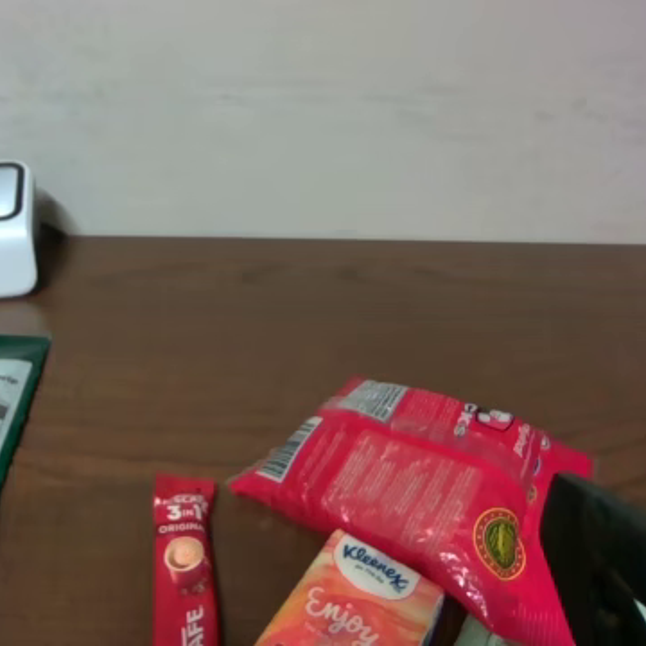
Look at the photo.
The gripper must shift which way to line up with the orange Kleenex pack, left or right? Reply in plain English.
To center on the orange Kleenex pack, the arm must translate right.
The gripper must shift which way to line up with the red sachet at pixel (415, 469), left or right? Reply in plain English.
To center on the red sachet at pixel (415, 469), the arm must translate right.
The gripper must shift which way to line up with the red wrapper at pixel (183, 607), left or right? Reply in plain English.
To center on the red wrapper at pixel (183, 607), the arm must translate left.
How much reach is still needed along the approach axis to get level with the red sachet at pixel (415, 469)? Reply in plain English.
Ignoring sideways offset, the red sachet at pixel (415, 469) is ahead of the fingertips along the approach axis by 150 mm.
how far forward must the claw go to be level with the red wrapper at pixel (183, 607)
Reply in plain English.
To be level with the red wrapper at pixel (183, 607), the gripper must still advance 103 mm.
To aim the TCP right at the red wrapper at pixel (183, 607), is that up or down in the image? Reply in plain English.
To point right at the red wrapper at pixel (183, 607), the image-frame shift for the gripper is down.
